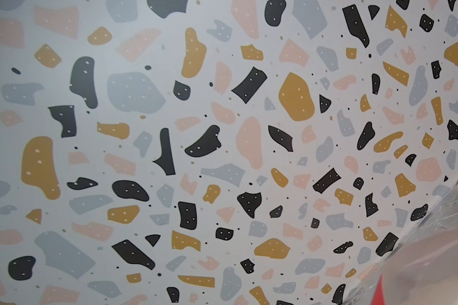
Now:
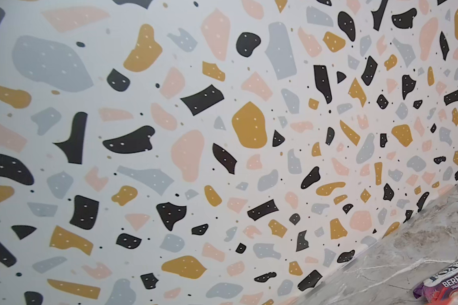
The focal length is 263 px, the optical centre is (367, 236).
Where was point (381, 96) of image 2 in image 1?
[423, 16]
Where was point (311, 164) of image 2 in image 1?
[362, 121]
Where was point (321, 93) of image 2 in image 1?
[357, 38]
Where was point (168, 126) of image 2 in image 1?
[229, 120]
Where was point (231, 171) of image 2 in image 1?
[289, 149]
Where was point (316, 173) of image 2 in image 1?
[370, 129]
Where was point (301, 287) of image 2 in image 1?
[379, 252]
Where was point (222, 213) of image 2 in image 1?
[291, 192]
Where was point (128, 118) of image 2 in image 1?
[197, 122]
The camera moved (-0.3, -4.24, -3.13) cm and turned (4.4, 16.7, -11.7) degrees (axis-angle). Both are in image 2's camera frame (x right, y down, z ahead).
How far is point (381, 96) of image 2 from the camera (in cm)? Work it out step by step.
Same point in image 1: (423, 16)
Lens distortion: small, but non-square pixels can throw off triangulation
Depth ≈ 53.9 cm
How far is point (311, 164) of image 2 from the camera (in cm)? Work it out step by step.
Same point in image 1: (362, 121)
Lens distortion: small, but non-square pixels can throw off triangulation
Depth ≈ 51.5 cm
